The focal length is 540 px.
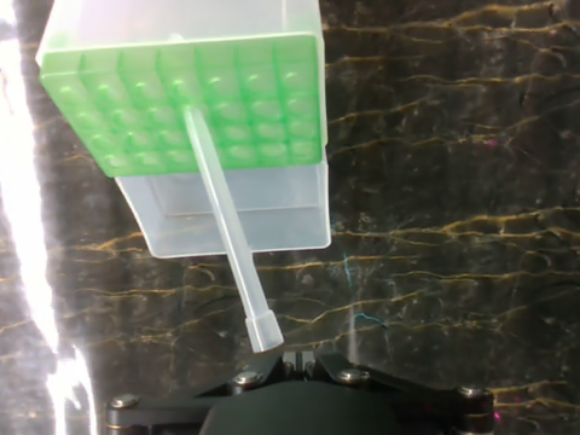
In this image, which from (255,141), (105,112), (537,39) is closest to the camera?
(105,112)

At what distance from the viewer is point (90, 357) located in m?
0.447

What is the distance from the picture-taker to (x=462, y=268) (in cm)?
41.3

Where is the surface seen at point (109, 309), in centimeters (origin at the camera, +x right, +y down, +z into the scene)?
(-14.1, 7.2, 43.4)

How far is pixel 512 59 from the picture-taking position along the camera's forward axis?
14.49 inches

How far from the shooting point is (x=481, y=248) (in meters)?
0.407

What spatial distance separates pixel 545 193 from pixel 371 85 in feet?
0.495

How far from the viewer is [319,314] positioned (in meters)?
0.429

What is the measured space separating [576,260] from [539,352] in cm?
8.0

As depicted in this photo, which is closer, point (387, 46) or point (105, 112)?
point (105, 112)

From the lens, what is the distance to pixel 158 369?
448mm

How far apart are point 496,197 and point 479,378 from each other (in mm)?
151

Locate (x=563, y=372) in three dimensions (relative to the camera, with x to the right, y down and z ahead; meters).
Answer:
(0.220, 0.125, 0.434)

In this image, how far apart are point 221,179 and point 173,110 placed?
3.9cm

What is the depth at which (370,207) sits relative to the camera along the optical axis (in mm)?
402

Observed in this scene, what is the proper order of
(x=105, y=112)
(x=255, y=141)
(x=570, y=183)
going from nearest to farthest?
(x=105, y=112)
(x=255, y=141)
(x=570, y=183)

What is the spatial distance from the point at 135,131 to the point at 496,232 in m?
0.270

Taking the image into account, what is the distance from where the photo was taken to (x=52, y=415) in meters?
0.465

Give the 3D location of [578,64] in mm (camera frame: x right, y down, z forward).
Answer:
(197, -104, 367)

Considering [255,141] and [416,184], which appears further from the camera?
[416,184]

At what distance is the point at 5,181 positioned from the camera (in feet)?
1.336

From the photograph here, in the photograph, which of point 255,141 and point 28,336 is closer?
point 255,141

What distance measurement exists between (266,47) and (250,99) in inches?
1.10
